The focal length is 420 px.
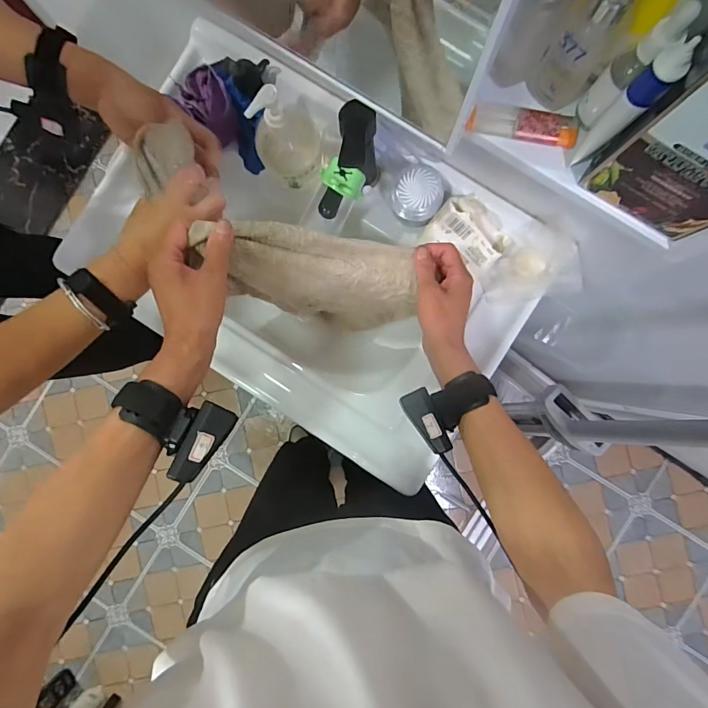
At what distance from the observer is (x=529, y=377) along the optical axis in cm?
122.8

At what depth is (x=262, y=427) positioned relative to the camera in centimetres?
134.0

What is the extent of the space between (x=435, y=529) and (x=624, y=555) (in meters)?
1.252

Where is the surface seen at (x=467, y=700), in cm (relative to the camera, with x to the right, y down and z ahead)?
(6.0, 18.4, 22.1)

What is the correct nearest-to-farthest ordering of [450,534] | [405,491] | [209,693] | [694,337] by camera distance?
[209,693], [450,534], [405,491], [694,337]

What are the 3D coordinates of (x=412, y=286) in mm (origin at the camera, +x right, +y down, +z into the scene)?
(66, -77, 477)

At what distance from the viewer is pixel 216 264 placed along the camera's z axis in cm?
36.5

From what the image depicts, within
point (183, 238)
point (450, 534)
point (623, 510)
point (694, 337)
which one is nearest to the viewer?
point (183, 238)

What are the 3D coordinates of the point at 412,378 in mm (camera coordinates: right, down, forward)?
(81, 34, 583)

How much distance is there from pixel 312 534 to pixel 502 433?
0.232 metres

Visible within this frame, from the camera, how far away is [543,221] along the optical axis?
54.7 centimetres

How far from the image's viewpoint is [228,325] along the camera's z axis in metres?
0.576

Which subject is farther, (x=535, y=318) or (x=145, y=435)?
(x=535, y=318)

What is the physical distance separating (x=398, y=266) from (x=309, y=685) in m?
0.382

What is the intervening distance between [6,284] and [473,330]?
3.035 ft

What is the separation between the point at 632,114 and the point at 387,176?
364 mm

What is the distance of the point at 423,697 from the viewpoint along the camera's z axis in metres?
0.219

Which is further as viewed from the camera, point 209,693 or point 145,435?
point 145,435

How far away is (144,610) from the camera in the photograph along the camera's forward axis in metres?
1.316

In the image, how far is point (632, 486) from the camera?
1.321 m

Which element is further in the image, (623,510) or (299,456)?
(623,510)

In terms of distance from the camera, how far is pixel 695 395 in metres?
0.814

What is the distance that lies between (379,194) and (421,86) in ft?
0.550
